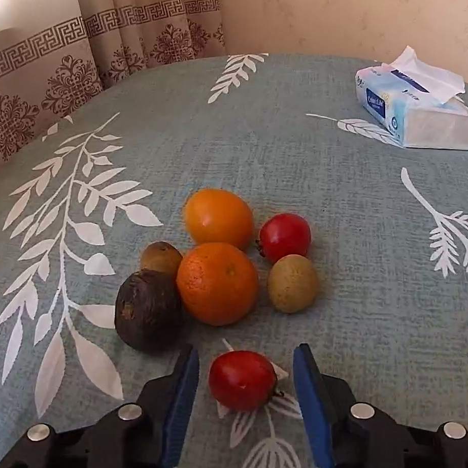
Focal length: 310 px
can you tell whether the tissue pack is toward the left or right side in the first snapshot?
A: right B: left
A: right
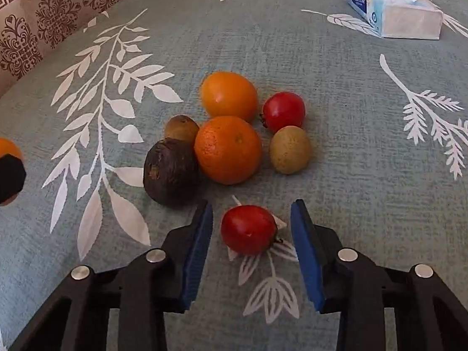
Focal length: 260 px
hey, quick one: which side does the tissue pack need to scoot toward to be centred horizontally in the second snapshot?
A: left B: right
A: left
